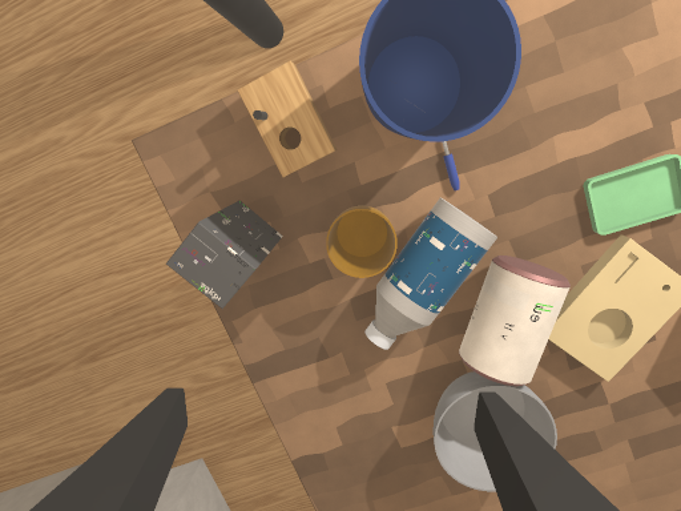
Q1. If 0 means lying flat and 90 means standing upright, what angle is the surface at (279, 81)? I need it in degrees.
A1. 0°.

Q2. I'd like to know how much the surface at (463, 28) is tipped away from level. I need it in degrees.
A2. 89°.

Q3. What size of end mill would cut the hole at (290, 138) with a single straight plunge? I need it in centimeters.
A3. 2.1 cm.

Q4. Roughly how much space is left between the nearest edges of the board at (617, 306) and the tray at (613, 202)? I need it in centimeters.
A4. 0.8 cm.

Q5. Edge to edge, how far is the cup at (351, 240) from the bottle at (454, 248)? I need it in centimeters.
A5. 0.7 cm.

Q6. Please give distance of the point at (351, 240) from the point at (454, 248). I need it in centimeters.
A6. 11.3 cm.

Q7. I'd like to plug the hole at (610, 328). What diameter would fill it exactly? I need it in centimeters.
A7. 4.4 cm.

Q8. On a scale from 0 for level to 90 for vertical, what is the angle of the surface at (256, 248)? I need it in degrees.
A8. 90°.

